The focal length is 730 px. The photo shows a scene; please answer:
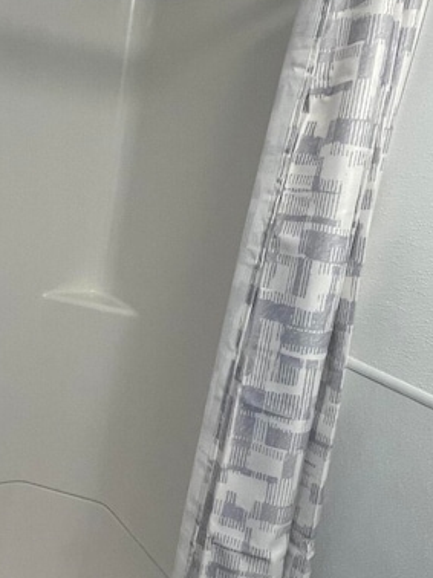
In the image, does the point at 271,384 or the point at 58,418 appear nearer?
the point at 271,384

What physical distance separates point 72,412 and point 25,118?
2.48 ft

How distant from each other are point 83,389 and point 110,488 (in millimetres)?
276

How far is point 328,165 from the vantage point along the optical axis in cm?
108

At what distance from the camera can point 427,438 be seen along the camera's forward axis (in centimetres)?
107

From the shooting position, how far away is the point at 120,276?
190cm

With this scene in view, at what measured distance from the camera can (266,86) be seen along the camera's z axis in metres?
1.49

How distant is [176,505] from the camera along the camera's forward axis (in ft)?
5.36

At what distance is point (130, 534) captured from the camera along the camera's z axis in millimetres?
1792

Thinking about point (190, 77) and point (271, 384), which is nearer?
point (271, 384)

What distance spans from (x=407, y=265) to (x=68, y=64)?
1.04m

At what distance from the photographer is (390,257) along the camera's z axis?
115cm

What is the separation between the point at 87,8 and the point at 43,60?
168 mm

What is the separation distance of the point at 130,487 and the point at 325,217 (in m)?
1.02

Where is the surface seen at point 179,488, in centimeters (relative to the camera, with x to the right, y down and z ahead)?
(-8, 46, 163)

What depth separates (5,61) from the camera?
1.67m

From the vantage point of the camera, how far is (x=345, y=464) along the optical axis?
118cm

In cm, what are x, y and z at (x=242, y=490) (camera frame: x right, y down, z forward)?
(4, 32, 115)

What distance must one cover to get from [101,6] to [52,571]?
4.85ft

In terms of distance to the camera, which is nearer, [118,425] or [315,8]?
[315,8]

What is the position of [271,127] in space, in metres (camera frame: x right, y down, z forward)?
(0.08, -0.24, 1.16)
